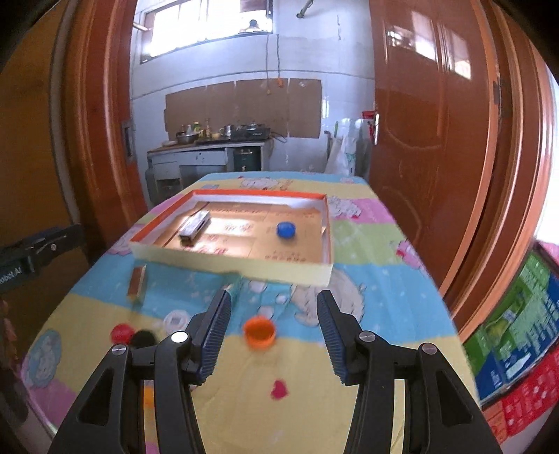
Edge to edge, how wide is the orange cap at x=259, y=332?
0.031 m
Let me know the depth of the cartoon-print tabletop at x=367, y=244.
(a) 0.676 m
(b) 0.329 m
(b) 0.329 m
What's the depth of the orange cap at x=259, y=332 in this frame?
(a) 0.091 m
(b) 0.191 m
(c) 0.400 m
(b) 0.191 m
